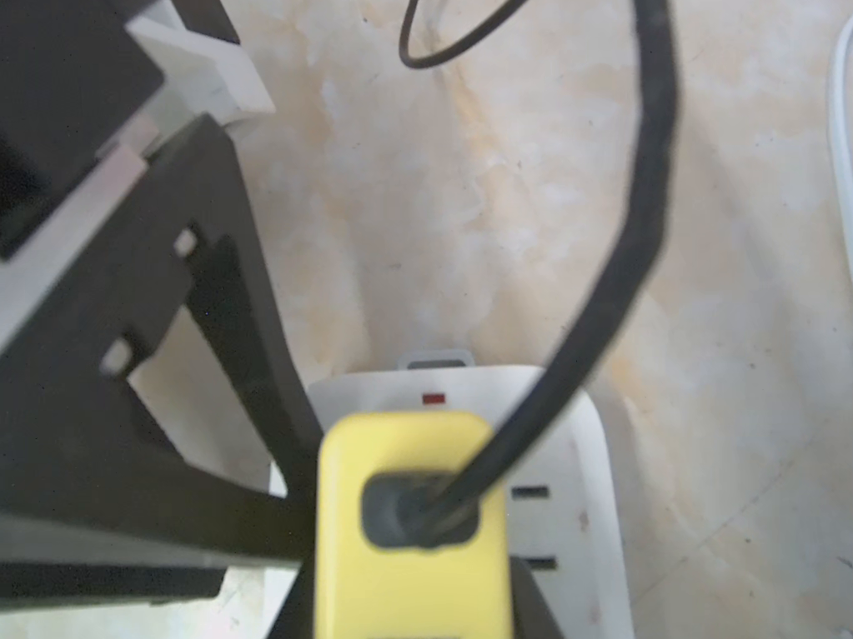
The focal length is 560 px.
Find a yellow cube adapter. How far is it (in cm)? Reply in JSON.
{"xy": [411, 610], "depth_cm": 7.0}
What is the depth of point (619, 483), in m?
0.14
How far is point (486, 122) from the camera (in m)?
0.18
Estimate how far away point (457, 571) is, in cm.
7.1
